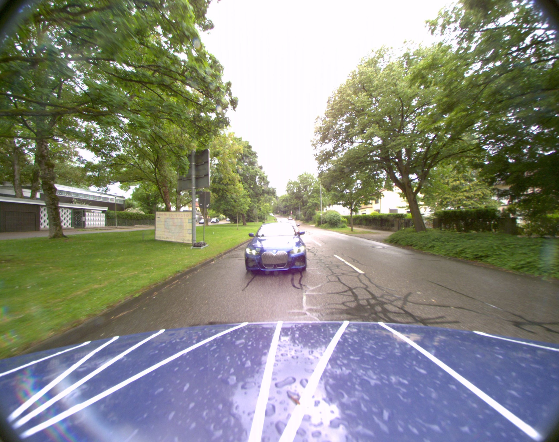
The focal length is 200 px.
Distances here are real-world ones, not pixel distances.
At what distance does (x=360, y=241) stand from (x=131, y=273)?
13263mm

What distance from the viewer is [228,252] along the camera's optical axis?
9926 millimetres

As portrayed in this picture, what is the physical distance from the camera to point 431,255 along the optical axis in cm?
882

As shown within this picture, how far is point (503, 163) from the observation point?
9.66 metres

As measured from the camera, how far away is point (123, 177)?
61.0 ft

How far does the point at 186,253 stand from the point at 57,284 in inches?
170

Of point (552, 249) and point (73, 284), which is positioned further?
point (552, 249)

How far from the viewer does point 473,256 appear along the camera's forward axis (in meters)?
7.17

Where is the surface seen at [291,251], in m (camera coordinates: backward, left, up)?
(-5.59, -0.30, -0.82)

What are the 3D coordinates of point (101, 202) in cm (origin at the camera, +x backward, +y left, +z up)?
(-3594, 3275, 373)

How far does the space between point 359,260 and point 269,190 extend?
2884 cm

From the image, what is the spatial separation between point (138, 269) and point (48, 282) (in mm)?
1834

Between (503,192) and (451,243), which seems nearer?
(451,243)

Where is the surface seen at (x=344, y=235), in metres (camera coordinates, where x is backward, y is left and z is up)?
(-18.72, -6.12, -1.20)

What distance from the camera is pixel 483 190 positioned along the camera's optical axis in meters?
17.3

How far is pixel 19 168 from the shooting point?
22271 mm

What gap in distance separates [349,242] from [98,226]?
1376 inches

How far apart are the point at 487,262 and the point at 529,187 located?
16.0 ft

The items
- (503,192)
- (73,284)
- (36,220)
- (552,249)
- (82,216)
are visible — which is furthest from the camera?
(82,216)

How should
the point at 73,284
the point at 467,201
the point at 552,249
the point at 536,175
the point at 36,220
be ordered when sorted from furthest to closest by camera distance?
the point at 36,220
the point at 467,201
the point at 536,175
the point at 552,249
the point at 73,284

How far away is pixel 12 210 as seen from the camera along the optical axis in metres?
19.1

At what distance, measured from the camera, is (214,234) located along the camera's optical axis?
18.2 m

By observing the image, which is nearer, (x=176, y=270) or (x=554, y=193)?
(x=176, y=270)
